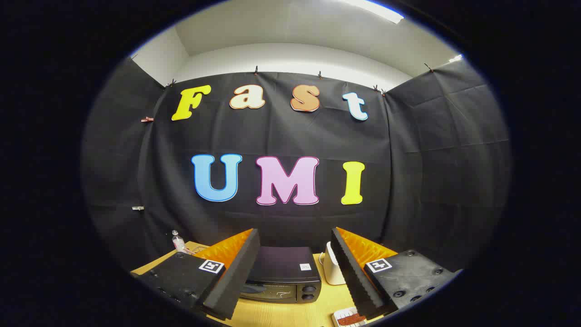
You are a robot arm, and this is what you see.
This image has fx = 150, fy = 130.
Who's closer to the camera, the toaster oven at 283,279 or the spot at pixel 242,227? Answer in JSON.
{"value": "toaster oven at 283,279"}
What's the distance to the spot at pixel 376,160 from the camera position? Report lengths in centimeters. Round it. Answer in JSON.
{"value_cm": 94}
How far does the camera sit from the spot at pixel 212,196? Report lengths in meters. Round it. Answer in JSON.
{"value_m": 0.76}
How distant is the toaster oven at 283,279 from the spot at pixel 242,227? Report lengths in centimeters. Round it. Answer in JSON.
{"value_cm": 56}
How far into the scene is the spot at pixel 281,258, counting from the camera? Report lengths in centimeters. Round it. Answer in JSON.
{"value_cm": 40}
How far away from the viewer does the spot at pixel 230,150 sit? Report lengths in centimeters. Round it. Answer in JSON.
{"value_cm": 80}
